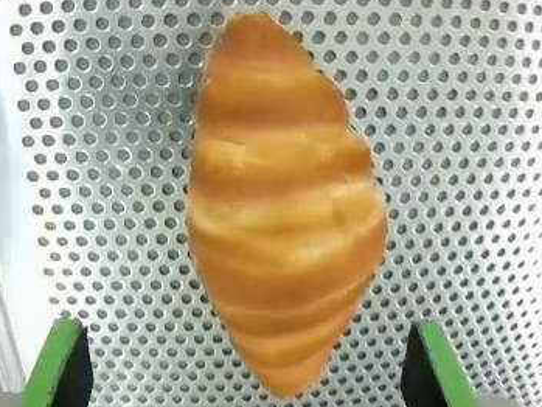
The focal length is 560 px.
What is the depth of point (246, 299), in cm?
18.0
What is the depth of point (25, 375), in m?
0.237
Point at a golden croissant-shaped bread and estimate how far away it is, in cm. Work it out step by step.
Pixel: (284, 194)
Endpoints: (188, 205), (384, 205)
Size in the image = 384 - 188 = 196 px
Actual size ≈ 6.4 cm
Depth = focal length × actual size / size in the image = 560 × 6.4 / 196 = 18.3 cm
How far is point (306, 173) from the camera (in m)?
0.168
